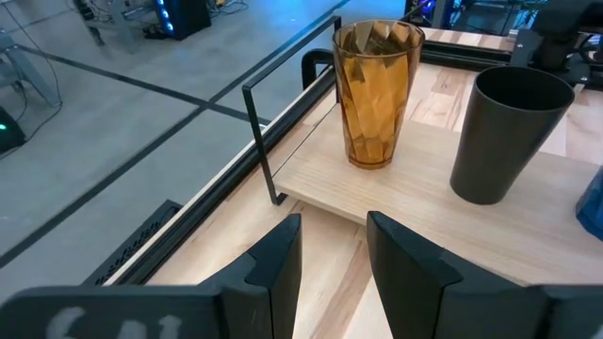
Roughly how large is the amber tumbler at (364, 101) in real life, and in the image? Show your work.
Physical span ≈ 16.6 cm
Endpoints: (352, 163), (382, 20)
Apparent span = √((382 - 352)² + (163 - 20)²) = 146 px
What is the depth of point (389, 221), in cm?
9.7
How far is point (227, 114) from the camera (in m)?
2.07
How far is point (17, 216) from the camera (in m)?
1.55
